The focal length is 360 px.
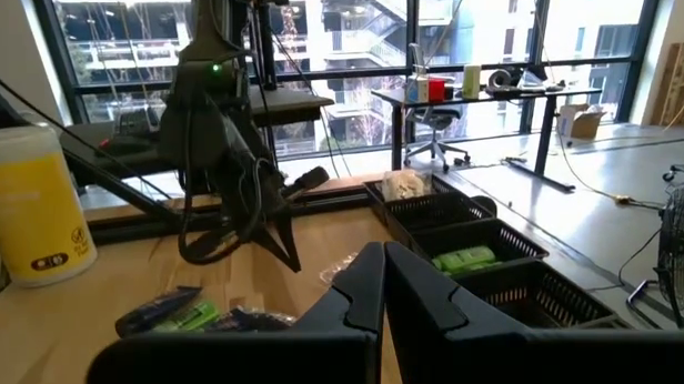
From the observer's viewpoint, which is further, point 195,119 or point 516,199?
point 516,199

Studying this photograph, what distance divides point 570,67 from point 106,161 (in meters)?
4.822

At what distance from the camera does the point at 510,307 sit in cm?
43.9

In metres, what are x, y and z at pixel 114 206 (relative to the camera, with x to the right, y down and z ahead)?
(-0.467, 0.031, 0.753)

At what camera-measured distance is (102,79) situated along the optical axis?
123.99 inches

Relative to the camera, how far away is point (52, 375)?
38.2 centimetres

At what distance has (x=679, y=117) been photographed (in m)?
4.425

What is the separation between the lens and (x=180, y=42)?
3.163 m

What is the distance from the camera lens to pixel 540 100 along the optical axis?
388.0cm

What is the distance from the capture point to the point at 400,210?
2.059 feet

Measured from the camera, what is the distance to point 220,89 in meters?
0.407

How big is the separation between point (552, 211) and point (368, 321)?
288.4 cm

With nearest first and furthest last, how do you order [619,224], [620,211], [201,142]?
[201,142], [619,224], [620,211]

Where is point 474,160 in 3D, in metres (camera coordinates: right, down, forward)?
(1.337, -0.318, 3.584)

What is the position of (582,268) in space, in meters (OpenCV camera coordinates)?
(1.289, 0.408, 1.877)

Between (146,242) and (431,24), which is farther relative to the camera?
(431,24)

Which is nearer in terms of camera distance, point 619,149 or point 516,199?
point 516,199

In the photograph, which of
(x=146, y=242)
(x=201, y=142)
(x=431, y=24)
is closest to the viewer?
(x=201, y=142)

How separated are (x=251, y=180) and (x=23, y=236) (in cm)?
35.1

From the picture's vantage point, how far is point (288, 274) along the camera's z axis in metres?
0.532

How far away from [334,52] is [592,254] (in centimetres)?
268.9

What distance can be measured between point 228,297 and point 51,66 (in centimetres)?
345.7

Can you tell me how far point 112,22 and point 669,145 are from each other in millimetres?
5519
